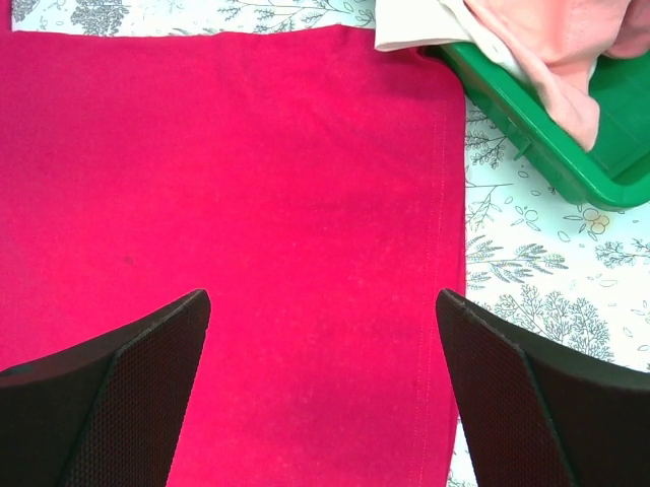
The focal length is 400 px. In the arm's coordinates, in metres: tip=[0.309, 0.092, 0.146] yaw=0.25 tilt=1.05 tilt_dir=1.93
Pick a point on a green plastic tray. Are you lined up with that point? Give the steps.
Green plastic tray: at (570, 171)
Going straight down, the gripper lands at: (360, 307)
Gap right in the picture ≈ 0.119 m
Gap up in the picture ≈ 0.069 m
Picture right, in the arm's axes = (cos(yaw), sin(yaw)) = (cos(0.25), sin(0.25)) = (0.969, 0.247)
Picture up, in the arm's axes = (-sin(yaw), cos(yaw)) = (-0.247, 0.969)
Move = gap right · picture right + gap up · picture up = 0.119 · (0.969, 0.247) + 0.069 · (-0.247, 0.969) = (0.098, 0.096) m
Goal = tip + move = (0.309, 0.092) + (0.098, 0.096) = (0.407, 0.188) m
Distance to move = √(0.098² + 0.096²) = 0.137 m
Lined up (within 0.02 m)? 0.137 ≥ 0.02, so no
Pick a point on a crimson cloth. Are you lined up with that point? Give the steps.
Crimson cloth: at (278, 172)
Going straight down, the gripper lands at: (360, 307)
Gap right in the picture ≈ -0.060 m
Gap up in the picture ≈ 0.100 m
Picture right, in the arm's axes = (cos(yaw), sin(yaw)) = (cos(0.25), sin(0.25)) = (0.969, 0.247)
Picture up, in the arm's axes = (-sin(yaw), cos(yaw)) = (-0.247, 0.969)
Move = gap right · picture right + gap up · picture up = -0.060 · (0.969, 0.247) + 0.100 · (-0.247, 0.969) = (-0.083, 0.082) m
Goal = tip + move = (0.309, 0.092) + (-0.083, 0.082) = (0.226, 0.174) m
Distance to move = √((-0.083)² + 0.082²) = 0.117 m
Lined up (within 0.02 m)? 0.117 ≥ 0.02, so no
